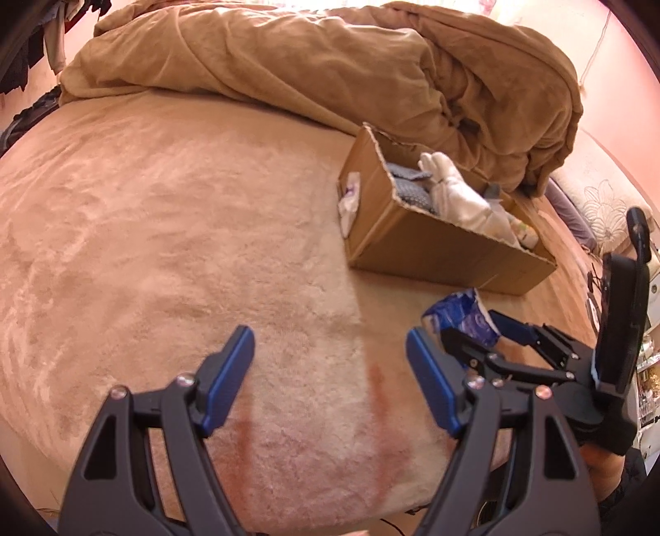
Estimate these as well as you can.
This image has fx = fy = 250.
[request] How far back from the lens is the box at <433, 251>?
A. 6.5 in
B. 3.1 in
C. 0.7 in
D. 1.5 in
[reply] A.
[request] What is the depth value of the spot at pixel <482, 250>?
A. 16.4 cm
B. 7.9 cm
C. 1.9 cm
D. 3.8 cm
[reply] A.
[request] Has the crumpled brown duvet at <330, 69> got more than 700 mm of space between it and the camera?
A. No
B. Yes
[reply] A.
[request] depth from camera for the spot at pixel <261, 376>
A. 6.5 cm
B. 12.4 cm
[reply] B.
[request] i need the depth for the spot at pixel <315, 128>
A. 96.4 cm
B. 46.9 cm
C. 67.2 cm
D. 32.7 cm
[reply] D.
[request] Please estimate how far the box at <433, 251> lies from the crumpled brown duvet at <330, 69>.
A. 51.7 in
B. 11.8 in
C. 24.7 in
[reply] B.
